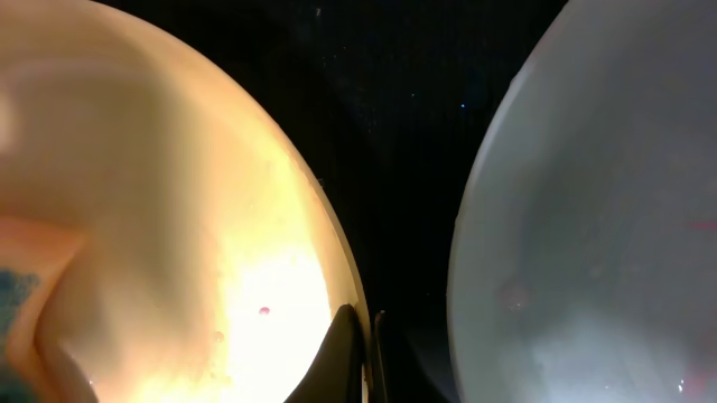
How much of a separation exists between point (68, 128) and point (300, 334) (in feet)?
0.304

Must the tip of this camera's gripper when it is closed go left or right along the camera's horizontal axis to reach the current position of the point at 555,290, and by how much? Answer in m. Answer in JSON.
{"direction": "right", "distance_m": 0.049}

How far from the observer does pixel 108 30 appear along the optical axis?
0.098 m

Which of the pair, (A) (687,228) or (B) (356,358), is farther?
(A) (687,228)

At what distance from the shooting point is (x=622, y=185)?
0.088 m

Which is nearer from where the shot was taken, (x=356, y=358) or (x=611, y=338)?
(x=356, y=358)

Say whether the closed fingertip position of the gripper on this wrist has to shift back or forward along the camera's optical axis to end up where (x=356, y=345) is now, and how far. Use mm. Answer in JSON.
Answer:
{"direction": "back", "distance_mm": 23}

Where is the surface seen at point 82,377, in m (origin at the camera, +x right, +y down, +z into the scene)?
(-0.090, 0.059, 0.119)

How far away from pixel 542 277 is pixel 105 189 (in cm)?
12.5

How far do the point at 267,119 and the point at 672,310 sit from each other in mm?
116

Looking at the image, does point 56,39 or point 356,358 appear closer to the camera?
point 356,358

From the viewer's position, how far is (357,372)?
6.3 cm

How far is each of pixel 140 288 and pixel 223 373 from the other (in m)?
0.037

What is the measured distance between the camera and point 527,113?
0.089m

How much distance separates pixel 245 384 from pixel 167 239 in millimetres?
51

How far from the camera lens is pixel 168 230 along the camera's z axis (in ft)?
0.357

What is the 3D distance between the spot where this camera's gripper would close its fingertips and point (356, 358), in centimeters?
2.8

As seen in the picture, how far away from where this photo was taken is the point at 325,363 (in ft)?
0.212

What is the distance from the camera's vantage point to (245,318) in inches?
4.31

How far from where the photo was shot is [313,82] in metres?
0.098

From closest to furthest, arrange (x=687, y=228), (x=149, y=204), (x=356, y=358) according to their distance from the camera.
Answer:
(x=356, y=358) < (x=687, y=228) < (x=149, y=204)

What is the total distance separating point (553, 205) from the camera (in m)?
0.085

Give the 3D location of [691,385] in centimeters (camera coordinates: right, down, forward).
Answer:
(8.6, 4.7, 9.2)

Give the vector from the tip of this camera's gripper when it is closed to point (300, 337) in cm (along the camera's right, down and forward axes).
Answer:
(-1.6, 0.5, 1.1)

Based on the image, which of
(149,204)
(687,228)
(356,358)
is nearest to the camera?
(356,358)

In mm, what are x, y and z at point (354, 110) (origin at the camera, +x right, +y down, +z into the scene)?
(0, -24, 97)

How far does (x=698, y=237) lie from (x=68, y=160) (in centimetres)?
17.4
